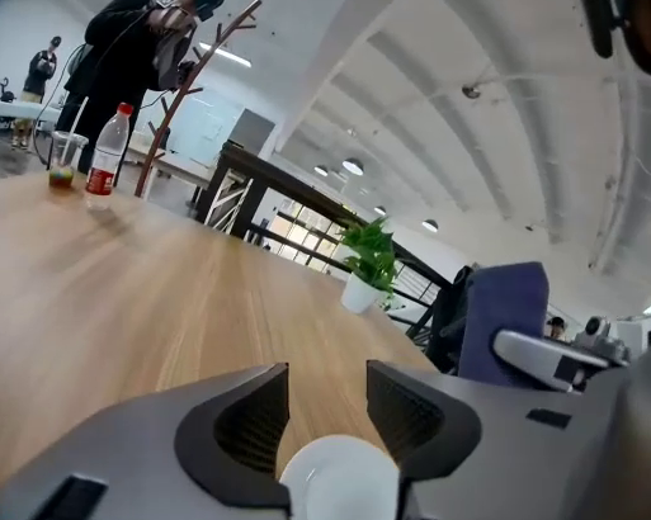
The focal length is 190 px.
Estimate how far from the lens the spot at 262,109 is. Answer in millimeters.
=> 3732 millimeters
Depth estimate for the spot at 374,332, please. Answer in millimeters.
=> 474 millimeters
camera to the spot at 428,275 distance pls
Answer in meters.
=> 1.065 meters
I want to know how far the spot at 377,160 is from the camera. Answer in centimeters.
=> 528.1 centimeters
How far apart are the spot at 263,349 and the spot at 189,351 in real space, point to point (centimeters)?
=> 9.6 centimeters
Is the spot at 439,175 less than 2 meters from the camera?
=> no
